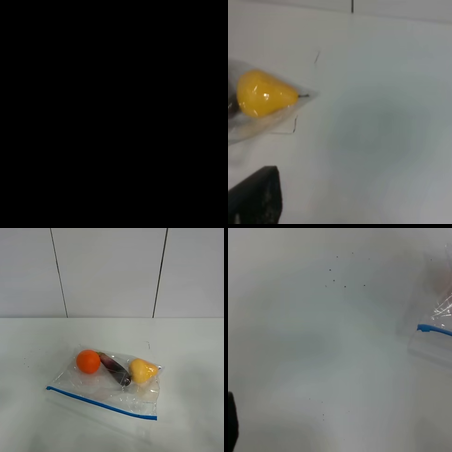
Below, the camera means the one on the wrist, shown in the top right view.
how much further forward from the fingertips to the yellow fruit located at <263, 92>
The yellow fruit located at <263, 92>: 32.8 centimeters.
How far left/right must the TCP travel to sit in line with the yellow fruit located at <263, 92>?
Looks like 18.2 centimeters left.
